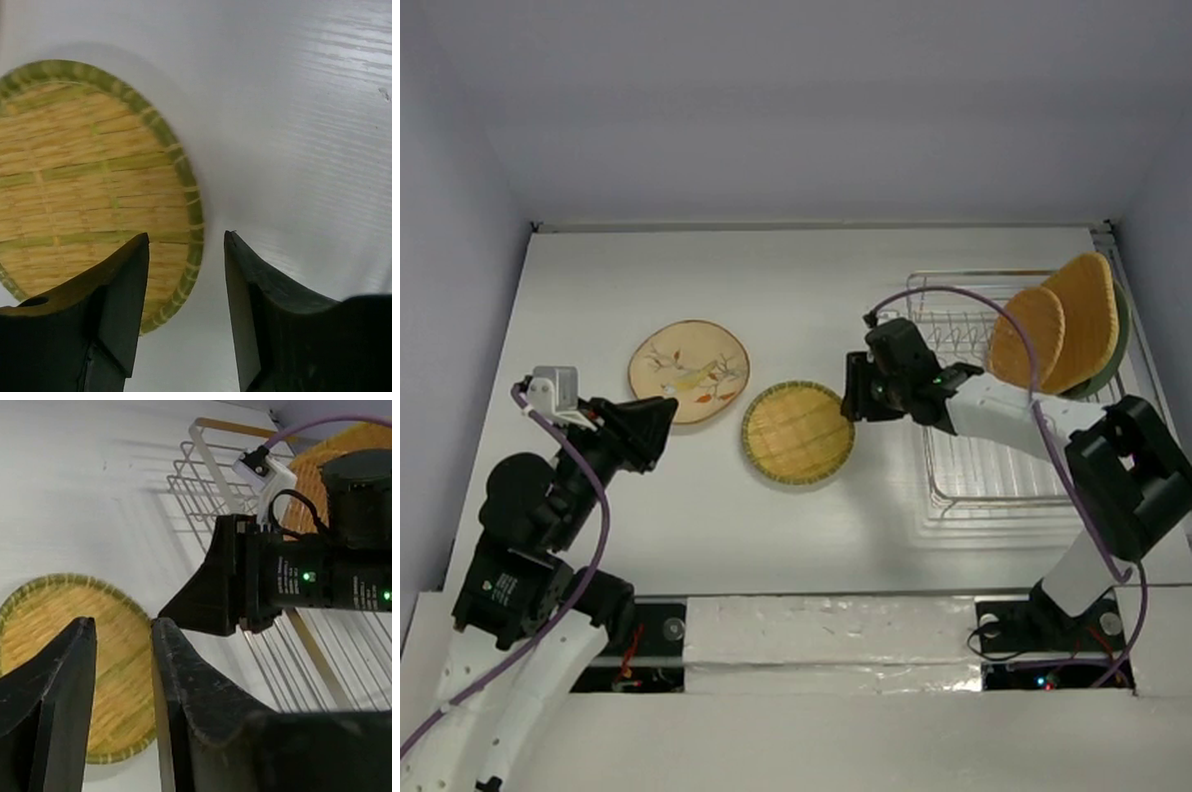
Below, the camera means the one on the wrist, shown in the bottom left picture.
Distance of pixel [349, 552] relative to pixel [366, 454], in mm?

The straight-line distance between pixel [366, 454] and pixel [349, 552] is 71mm.

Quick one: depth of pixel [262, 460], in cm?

From the lens, pixel [262, 460] is about 43.4cm away.

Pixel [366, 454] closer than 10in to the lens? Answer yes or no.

No

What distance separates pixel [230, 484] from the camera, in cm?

Measured from the camera, pixel [230, 484] is 79.4cm away.

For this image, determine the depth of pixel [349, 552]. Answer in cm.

From the lens, pixel [349, 552] is about 39.0cm away.

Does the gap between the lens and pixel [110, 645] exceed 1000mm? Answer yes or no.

No

